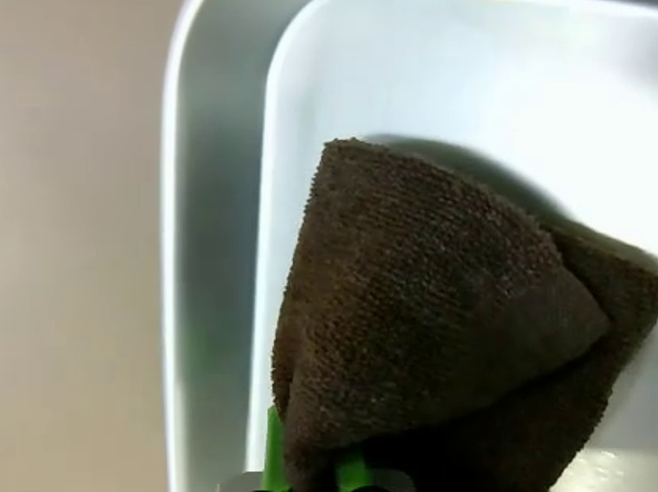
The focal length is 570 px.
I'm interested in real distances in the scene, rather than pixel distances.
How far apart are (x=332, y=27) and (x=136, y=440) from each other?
7.52 inches

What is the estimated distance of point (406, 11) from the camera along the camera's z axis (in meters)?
0.132

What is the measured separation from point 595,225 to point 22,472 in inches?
14.70

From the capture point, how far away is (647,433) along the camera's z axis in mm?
119

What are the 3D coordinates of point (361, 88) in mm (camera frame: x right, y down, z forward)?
(9, -40, 144)

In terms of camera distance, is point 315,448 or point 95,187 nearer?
point 315,448

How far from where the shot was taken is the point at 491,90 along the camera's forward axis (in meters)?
0.126

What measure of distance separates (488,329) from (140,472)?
7.71 inches

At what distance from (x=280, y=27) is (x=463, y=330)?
93mm

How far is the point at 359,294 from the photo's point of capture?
4.41 inches

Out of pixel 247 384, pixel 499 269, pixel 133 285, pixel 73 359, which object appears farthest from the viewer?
pixel 73 359

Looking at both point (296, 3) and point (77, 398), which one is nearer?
point (296, 3)

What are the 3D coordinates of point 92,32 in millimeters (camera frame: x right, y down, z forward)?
(-91, -84, 201)

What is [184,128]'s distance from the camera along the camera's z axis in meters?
0.149

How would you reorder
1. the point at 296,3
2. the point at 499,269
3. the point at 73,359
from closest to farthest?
the point at 499,269 → the point at 296,3 → the point at 73,359

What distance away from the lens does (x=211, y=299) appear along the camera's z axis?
16.7 cm

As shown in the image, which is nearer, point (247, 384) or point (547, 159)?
point (547, 159)

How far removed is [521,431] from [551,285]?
0.034 meters

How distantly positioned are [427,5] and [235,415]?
5.45 inches

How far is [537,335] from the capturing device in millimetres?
110

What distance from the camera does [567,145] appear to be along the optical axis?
0.120 metres

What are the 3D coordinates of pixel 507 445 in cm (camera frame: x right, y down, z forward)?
(4.0, 4.4, 11.9)

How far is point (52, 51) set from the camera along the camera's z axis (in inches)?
8.56
